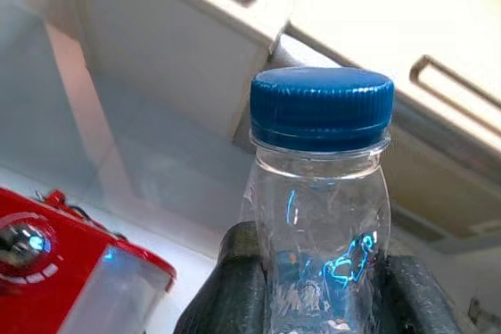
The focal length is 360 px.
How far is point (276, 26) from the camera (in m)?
0.422
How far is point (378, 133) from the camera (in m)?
0.070
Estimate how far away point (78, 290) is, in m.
0.365
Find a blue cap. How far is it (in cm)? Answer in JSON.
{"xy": [311, 109], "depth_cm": 6.5}
